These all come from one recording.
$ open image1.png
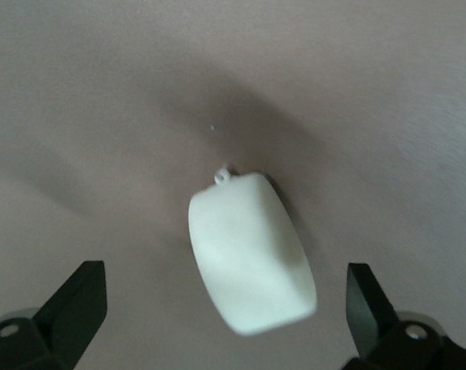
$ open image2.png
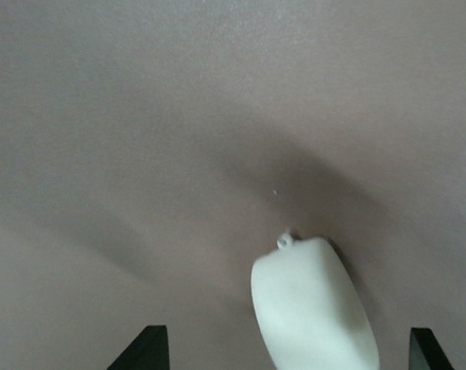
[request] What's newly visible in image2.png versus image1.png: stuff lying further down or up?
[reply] Up
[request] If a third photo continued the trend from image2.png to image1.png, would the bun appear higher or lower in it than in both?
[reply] Higher
